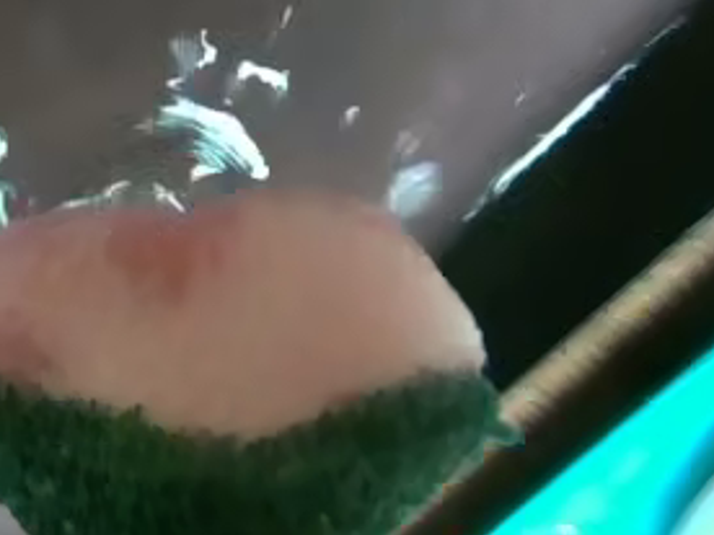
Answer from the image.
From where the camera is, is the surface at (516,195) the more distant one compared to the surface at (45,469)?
yes
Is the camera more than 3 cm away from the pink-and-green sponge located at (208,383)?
yes
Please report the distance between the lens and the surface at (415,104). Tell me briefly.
About 16.9 cm from the camera.
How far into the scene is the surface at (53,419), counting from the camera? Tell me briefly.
6.9 cm or so.
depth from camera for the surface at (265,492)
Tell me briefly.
It's 6.6 cm away.
